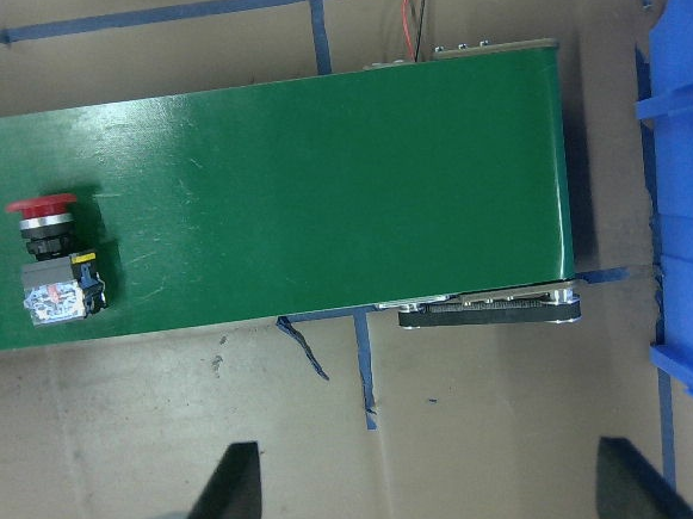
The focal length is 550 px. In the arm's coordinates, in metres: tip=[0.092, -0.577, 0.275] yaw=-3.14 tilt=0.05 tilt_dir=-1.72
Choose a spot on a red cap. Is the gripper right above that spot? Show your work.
Red cap: pixel (45, 205)
Spot straight below the gripper: (399, 312)
Offset right in the image ≈ -0.222 m
Offset up in the image ≈ 0.081 m
Image right, in the arm's axes = (cos(yaw), sin(yaw)) = (cos(-3.14), sin(-3.14)) = (-1.000, -0.002)
Image up, in the arm's axes = (-sin(yaw), cos(yaw)) = (0.002, -1.000)
Move = offset right · image right + offset up · image up = -0.222 · (-1.000, -0.002) + 0.081 · (0.002, -1.000) = (0.222, -0.081) m
Goal = tip + move = (0.092, -0.577) + (0.222, -0.081) = (0.314, -0.658) m
Length of the move = √(0.222² + (-0.081)²) = 0.236 m
Lined up (within 0.02 m)? 0.236 ≥ 0.02, so no
